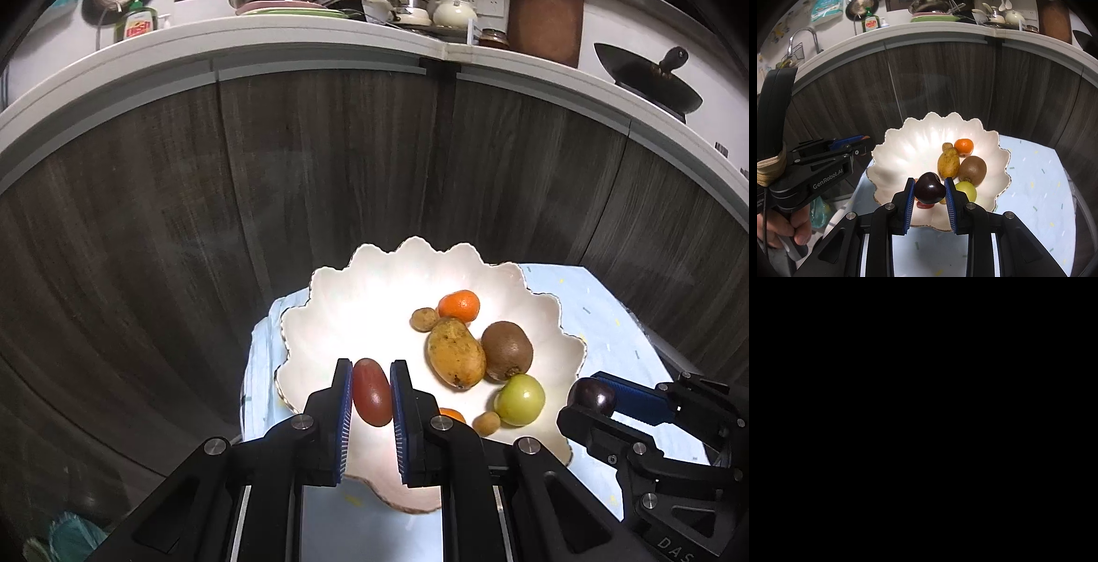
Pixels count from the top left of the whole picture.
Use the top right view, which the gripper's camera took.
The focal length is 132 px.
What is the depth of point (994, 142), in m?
0.265
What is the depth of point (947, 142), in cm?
31.7
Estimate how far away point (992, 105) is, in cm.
58.5
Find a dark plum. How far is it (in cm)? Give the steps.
Location: (930, 188)
Edge pixels: (920, 177), (937, 203)
Size in pixels = √((937 − 920)² + (203 − 177)²) = 31 px
True size ≈ 2.7 cm
Distance = focal length × true size / size in pixels = 132 × 2.7 / 31 = 11.5 cm
